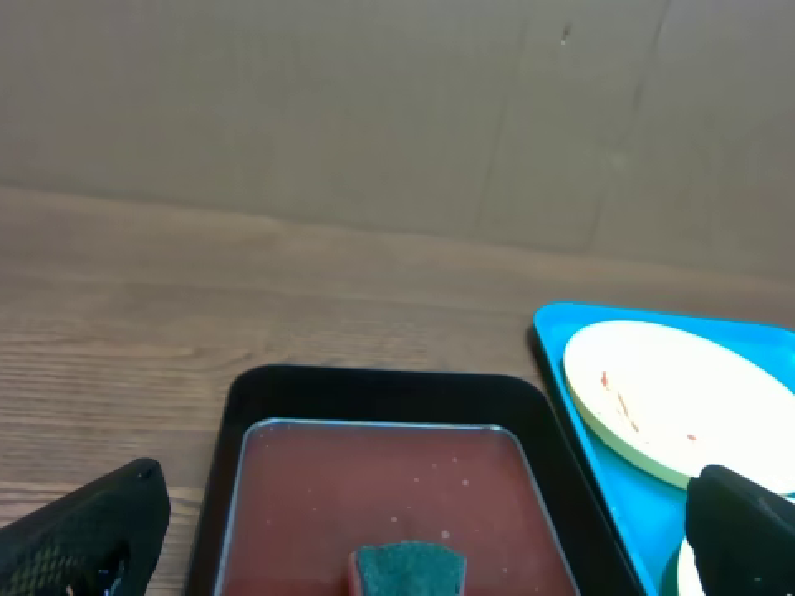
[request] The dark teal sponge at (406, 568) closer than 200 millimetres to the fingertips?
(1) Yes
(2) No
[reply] (1)
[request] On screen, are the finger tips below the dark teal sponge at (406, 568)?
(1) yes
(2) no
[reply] (2)
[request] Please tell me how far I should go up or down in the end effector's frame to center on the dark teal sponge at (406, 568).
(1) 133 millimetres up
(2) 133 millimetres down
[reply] (2)
